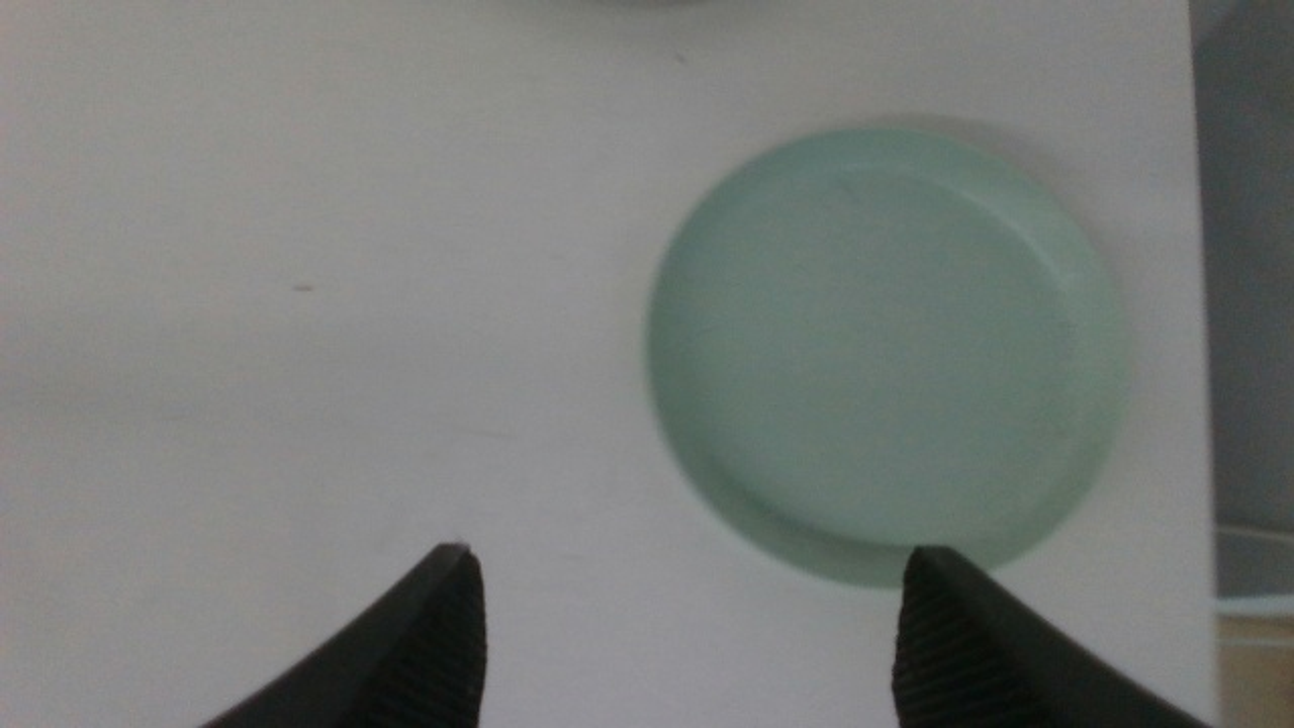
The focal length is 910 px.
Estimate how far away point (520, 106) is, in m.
0.40
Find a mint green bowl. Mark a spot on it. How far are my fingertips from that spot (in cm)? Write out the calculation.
Where the fingertips would meet: at (698, 605), depth ≈ 11.9 cm
Mint green bowl: at (886, 354), depth ≈ 37.3 cm
Forward = object depth − fingertip depth = 37.3 − 11.9 = 25.4 cm
Right of the fingertips ≈ 9.1 cm
Down from the fingertips ≈ -3.4 cm
Distance = √(forward² + right² + down²) = √(25.4² + 9.1² + (-3.4)²) = 27.2 cm
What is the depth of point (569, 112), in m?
0.40
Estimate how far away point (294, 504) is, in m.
0.35
